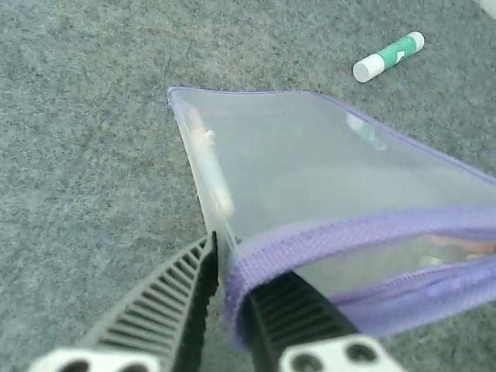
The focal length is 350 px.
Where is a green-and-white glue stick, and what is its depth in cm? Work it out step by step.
Location: (377, 62)
Endpoints: (384, 48), (393, 65)
Apparent span = √((393 − 384)² + (65 − 48)²) = 19 px
Physical span ≈ 1.9 cm
Depth = focal length × physical span ÷ apparent span = 350 × 1.9 ÷ 19 = 35.0 cm
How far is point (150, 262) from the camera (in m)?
0.262
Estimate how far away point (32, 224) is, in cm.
24.1
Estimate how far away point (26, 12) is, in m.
0.258
